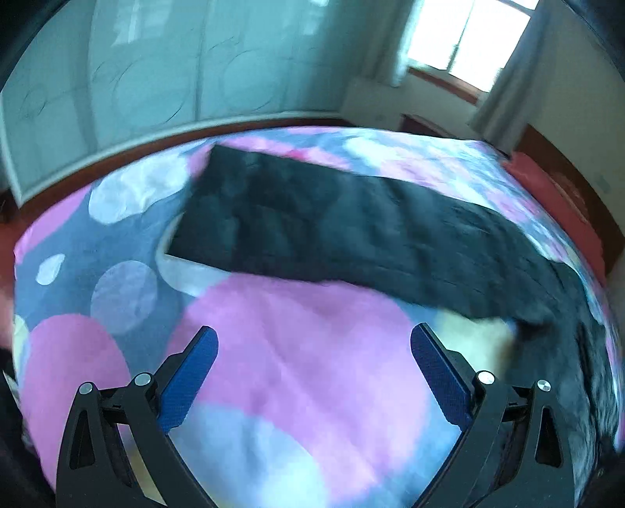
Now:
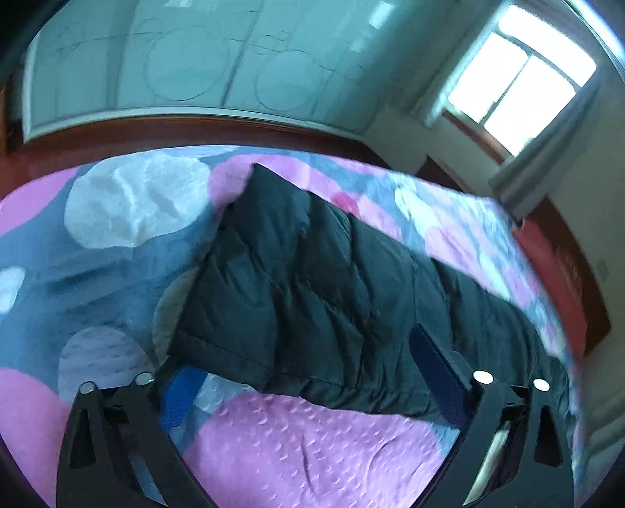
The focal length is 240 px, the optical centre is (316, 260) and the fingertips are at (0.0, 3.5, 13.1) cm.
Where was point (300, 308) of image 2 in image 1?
[256, 216]
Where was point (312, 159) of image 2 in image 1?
[269, 133]
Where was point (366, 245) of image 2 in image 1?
[306, 173]
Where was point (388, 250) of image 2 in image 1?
[327, 174]
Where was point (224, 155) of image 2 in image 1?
[197, 147]
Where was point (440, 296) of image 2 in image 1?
[390, 200]
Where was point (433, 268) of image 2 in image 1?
[379, 182]
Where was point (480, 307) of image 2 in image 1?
[437, 206]
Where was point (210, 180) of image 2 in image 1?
[189, 163]
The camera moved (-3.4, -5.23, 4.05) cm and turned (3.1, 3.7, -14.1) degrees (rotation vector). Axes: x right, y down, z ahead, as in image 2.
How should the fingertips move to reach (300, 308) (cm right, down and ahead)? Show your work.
Same point in image 1: (256, 216)
Lens distortion: small
Corrected for the turn = (256, 216) rotated by (-3.1, -3.7, 14.1) degrees = (251, 213)
Parallax in y = 213 − 308 = -95 px
Pixels from centre = 213 − 260 = -47 px
Depth = (focal length × move down − pixels from centre × move ahead) ÷ parallax = (240 × (-5.23) − (-47) × 4.05) ÷ (-95) = (-1255.2 − (-190.35)) ÷ (-95) = -1064.85 ÷ (-95) = 11.2 cm
Right of the camera = (x − centre x) × depth ÷ focal length = (300 − 316) × 11.2 ÷ 240 = -0.7 cm
Down from the camera = (y − centre y) × depth ÷ focal length = (308 − 260) × 11.2 ÷ 240 = 2.2 cm
Offset = (right, down, depth) − fingertips = (-0.7, 2.2, 11.2) − (0.0, 3.5, 13.1) = (-0.7, -1.3, -1.9) cm
Between the fingers? maybe
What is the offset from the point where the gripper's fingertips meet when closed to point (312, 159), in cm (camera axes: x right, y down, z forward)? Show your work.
Same point in image 1: (269, 133)
Lens distortion: too large to triangulate
Estimated depth ≈ 22.6 cm
Right of the camera ≈ -0.4 cm
Down from the camera ≈ -10.1 cm
Offset = (right, down, depth) − fingertips = (-0.4, -10.1, 22.6) − (0.0, 3.5, 13.1) = (-0.4, -13.6, 9.5) cm
Between the fingers? no
